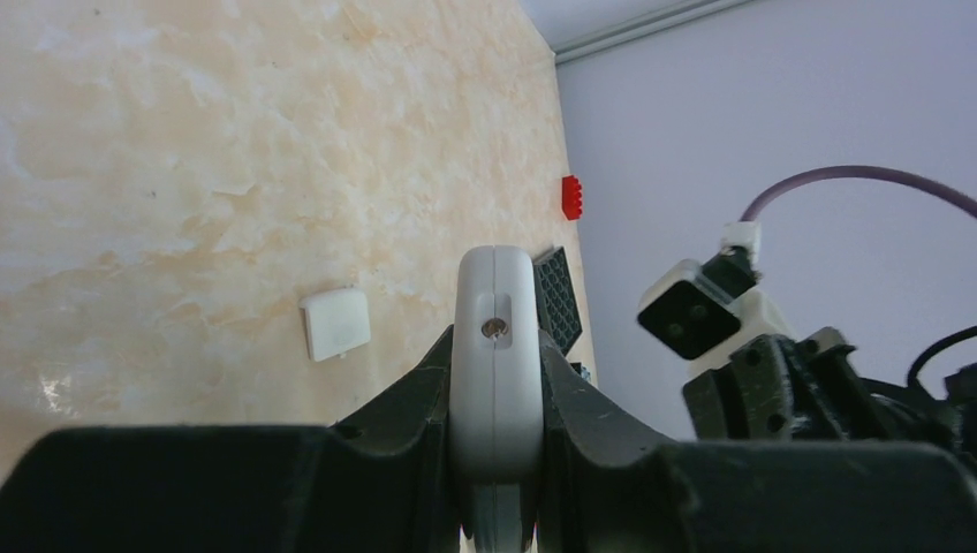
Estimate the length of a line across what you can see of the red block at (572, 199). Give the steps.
Physical span ≈ 7.0 cm
Edges: (572, 175), (572, 219)
Span in pixels = 219 - 175 = 44 px
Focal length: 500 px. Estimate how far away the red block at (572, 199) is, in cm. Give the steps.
Distance = focal length × physical span / span in pixels = 500 × 7.0 / 44 = 79.5 cm
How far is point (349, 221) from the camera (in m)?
0.315
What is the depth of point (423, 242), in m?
0.392
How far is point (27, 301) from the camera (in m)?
0.162
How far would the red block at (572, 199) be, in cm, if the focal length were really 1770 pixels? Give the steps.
Distance = focal length × physical span / span in pixels = 1770 × 7.0 / 44 = 281.6 cm
